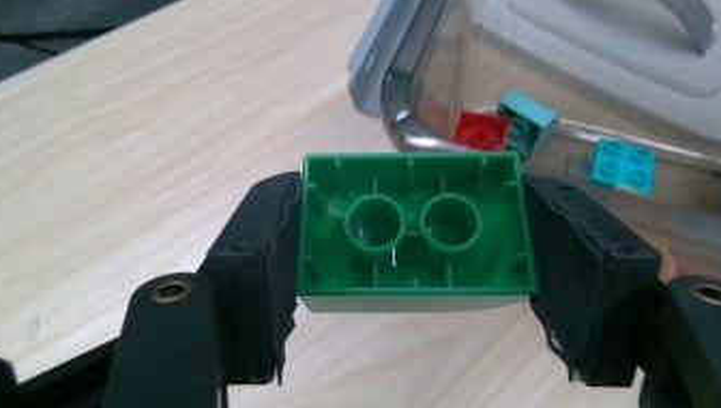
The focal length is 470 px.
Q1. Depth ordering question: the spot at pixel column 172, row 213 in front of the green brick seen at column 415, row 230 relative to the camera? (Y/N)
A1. N.

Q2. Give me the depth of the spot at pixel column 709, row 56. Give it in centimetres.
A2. 32.1 cm.

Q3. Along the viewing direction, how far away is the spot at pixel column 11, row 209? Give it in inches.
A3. 12.4 in.

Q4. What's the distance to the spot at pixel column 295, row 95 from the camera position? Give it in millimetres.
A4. 345 mm.

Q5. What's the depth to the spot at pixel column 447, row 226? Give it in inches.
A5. 3.6 in.

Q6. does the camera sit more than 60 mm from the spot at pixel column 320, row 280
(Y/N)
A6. Y.

